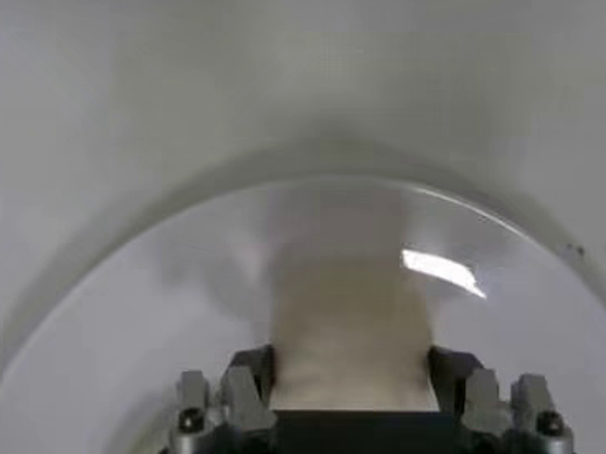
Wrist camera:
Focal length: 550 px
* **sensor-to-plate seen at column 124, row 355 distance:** 9 in.
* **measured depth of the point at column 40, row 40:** 10 in.
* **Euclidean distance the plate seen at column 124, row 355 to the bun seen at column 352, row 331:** 4 in.
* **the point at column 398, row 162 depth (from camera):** 11 in.
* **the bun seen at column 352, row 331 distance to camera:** 10 in.
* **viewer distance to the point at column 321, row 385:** 10 in.
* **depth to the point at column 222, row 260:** 9 in.
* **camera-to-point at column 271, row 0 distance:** 11 in.
